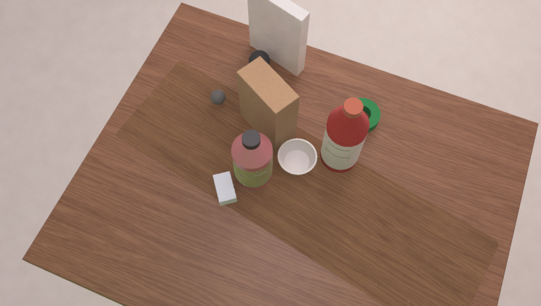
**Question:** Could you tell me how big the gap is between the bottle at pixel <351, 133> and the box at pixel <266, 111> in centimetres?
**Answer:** 5.4

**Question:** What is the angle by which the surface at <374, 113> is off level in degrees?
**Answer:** 0

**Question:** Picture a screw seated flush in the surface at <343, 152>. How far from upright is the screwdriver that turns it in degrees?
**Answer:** 90

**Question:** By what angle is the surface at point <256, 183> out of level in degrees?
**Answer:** 90

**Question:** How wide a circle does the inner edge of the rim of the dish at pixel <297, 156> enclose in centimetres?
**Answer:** 6.6

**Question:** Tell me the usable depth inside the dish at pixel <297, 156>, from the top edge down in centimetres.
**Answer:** 2.3

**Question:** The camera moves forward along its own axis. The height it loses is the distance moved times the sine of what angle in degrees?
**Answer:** 65

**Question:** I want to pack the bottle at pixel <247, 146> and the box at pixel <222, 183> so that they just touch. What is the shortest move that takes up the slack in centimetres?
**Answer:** 0.8

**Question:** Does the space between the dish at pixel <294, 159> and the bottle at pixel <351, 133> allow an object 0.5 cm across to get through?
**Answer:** yes

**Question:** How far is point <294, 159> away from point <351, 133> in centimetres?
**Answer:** 16.6

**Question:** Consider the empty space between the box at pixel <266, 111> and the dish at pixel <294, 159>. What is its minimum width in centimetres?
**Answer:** 0.4

